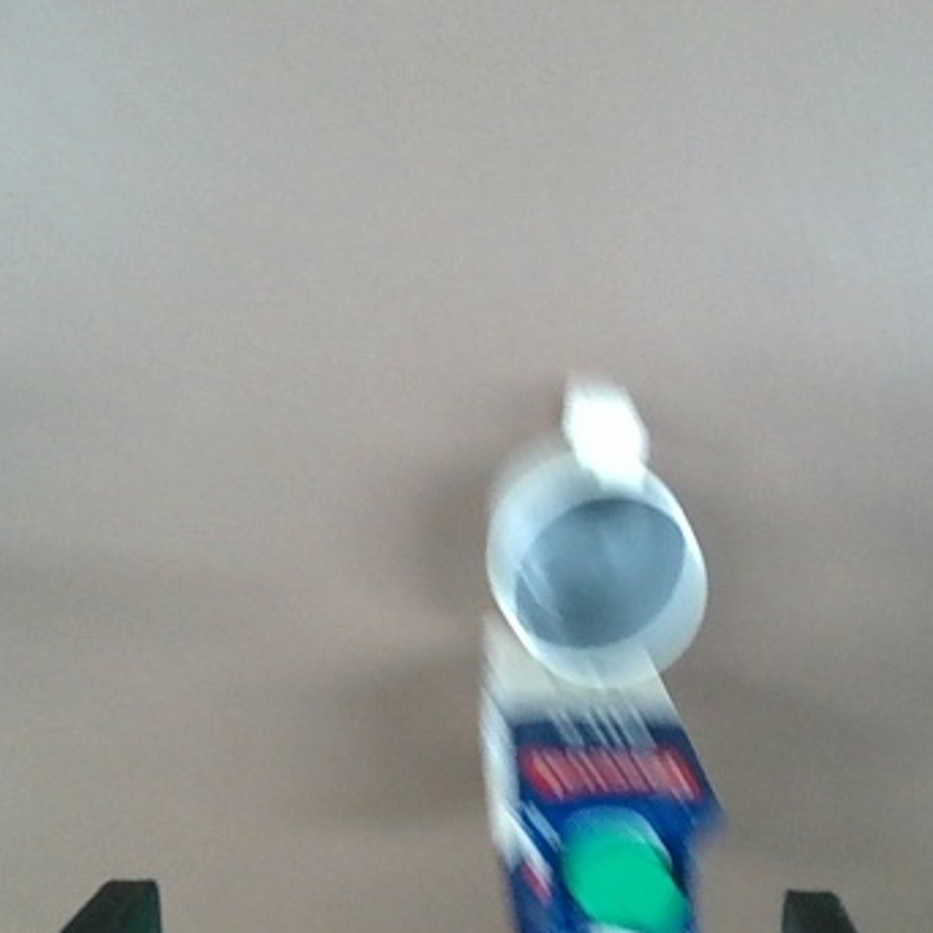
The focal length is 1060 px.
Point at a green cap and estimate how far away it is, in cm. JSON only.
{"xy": [618, 877], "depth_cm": 33.0}
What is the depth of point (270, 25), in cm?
45.3
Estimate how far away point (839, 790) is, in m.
0.561
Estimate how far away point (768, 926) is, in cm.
57.8
